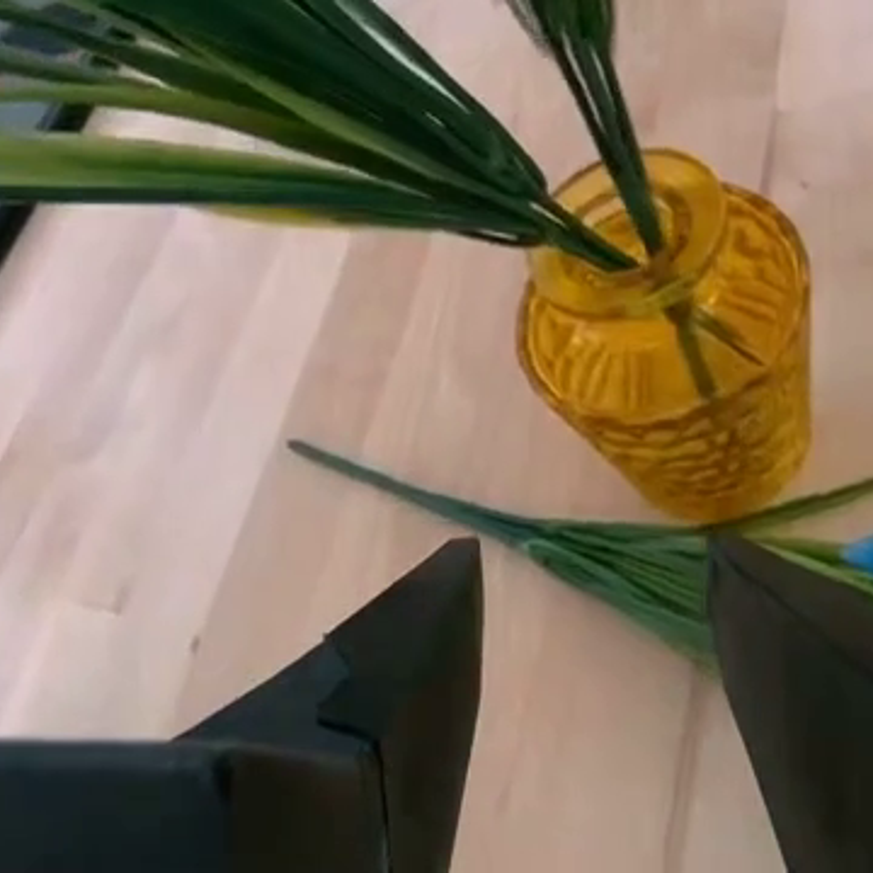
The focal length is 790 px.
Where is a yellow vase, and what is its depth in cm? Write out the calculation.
Position in the image: (706, 440)
Opposite edges: (589, 440), (794, 234)
Apparent size = sqrt((794 - 589)^2 + (440 - 234)^2) = 291 px
True size: about 6.8 cm
Distance from the camera = focal length * true size / apparent size = 790 * 6.8 / 291 = 18.5 cm
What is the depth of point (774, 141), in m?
0.300
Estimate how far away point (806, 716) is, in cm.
7.5
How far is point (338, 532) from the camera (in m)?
0.298
